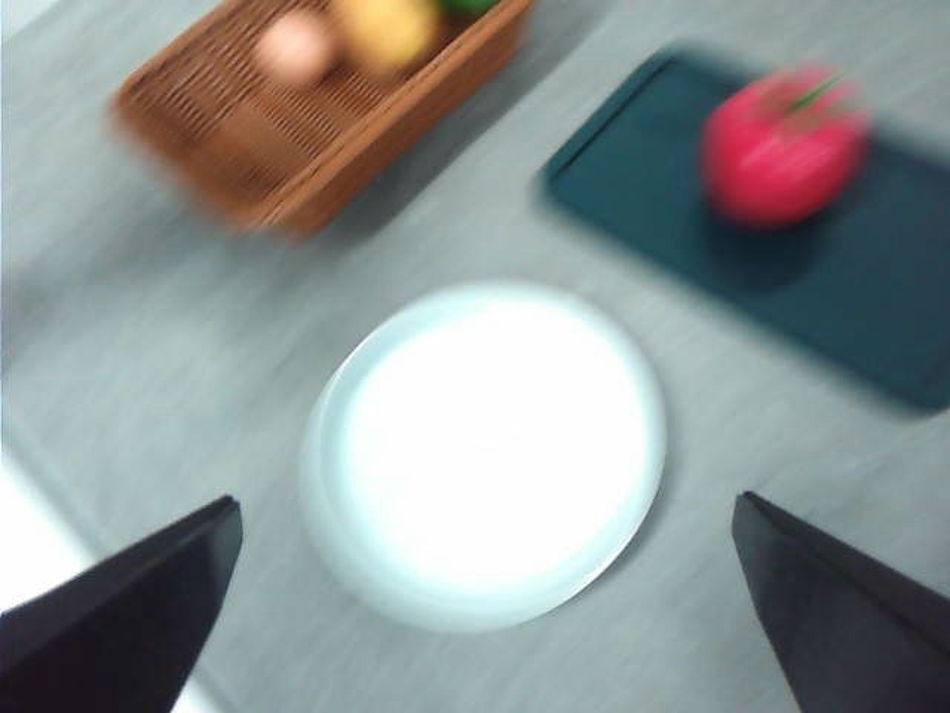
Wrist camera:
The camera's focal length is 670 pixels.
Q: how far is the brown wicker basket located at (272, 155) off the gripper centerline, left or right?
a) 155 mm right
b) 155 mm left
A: b)
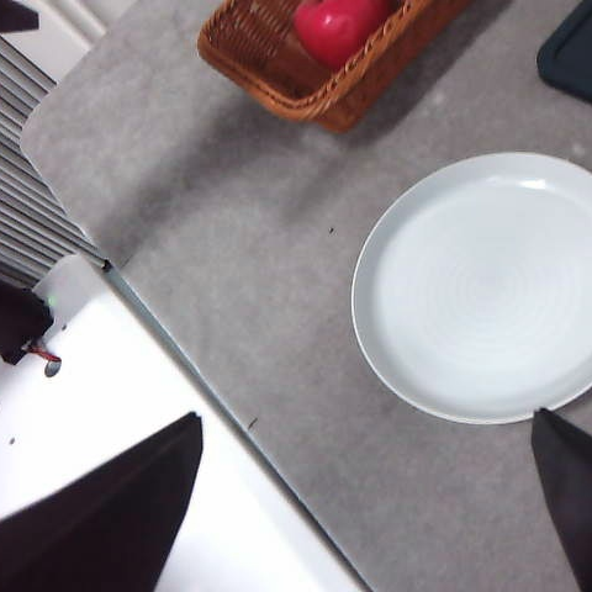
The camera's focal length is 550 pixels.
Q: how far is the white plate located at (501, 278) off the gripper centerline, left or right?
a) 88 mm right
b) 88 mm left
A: a)
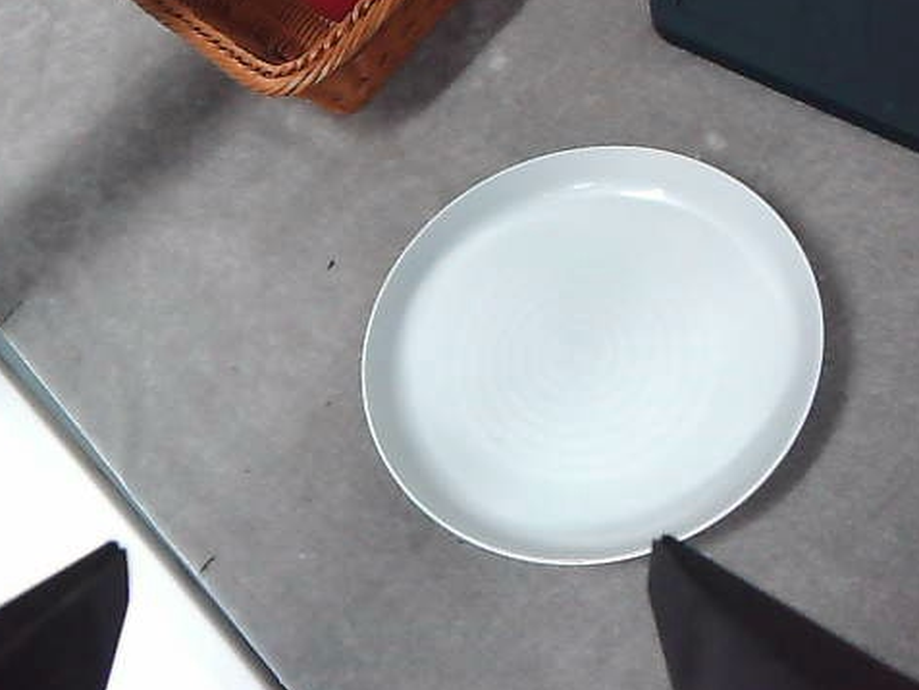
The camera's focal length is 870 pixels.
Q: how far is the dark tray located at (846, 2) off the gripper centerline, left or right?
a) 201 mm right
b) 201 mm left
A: a)
